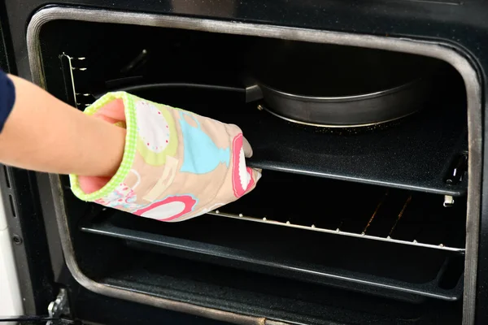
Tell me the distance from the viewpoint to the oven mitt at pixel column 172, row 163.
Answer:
About 1160 mm.
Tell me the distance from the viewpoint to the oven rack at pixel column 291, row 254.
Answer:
About 1409 mm.
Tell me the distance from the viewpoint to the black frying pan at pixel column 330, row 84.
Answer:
About 1342 mm.
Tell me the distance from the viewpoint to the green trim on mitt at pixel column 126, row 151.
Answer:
About 1121 mm.
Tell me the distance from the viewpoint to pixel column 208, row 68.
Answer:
About 1499 mm.
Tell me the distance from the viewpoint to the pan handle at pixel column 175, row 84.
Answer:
About 1338 mm.
